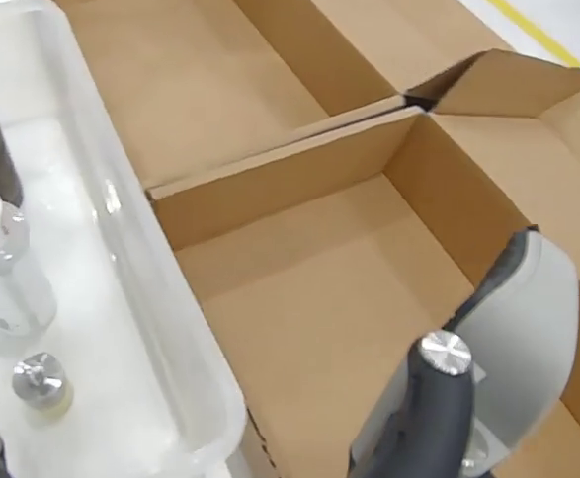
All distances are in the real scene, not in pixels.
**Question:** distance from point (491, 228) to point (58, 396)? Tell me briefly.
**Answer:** Roughly 293mm.

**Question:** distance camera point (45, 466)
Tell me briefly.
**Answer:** Close to 243mm.

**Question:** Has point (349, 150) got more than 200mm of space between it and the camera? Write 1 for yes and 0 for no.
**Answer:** 1

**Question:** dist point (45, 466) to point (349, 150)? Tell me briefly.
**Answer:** Around 274mm.

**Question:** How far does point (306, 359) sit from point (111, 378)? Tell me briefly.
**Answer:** Around 122mm, point to point.

